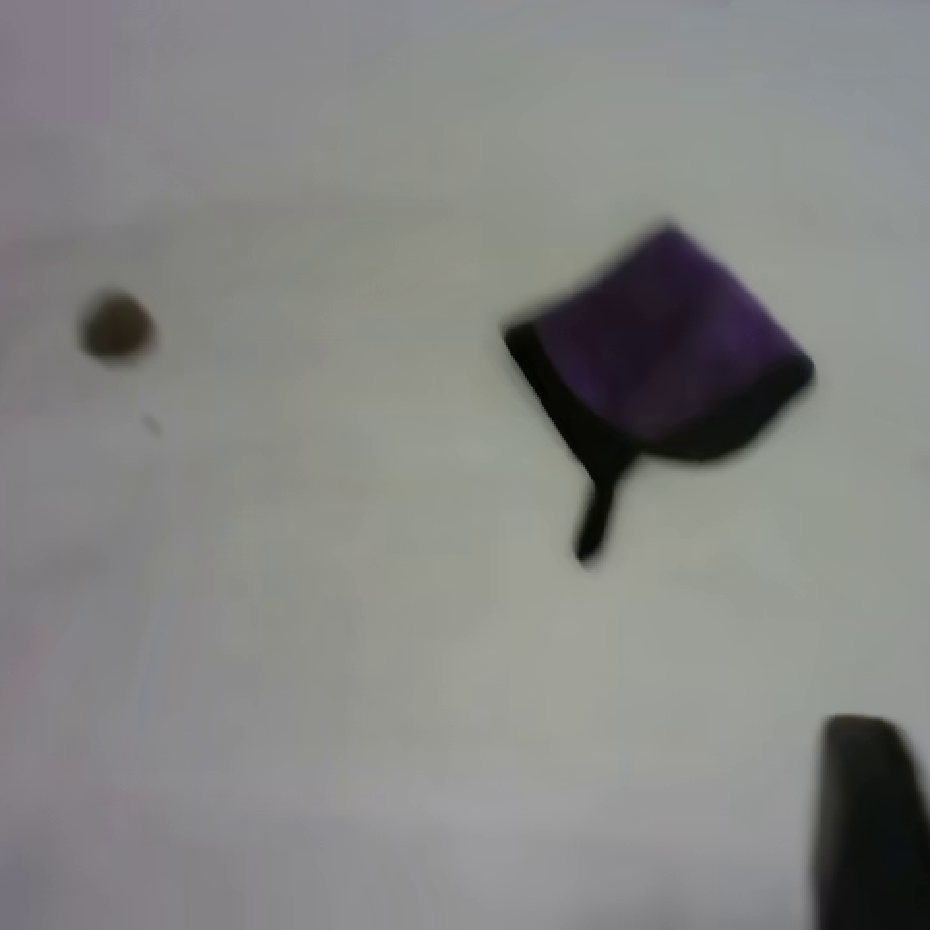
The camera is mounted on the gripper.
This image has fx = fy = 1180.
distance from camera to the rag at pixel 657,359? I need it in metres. About 0.574 metres
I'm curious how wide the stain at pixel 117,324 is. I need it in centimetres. About 3.4 centimetres
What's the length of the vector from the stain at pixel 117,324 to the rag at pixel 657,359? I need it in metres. About 0.263 metres
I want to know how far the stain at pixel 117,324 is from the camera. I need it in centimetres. About 57.7 centimetres
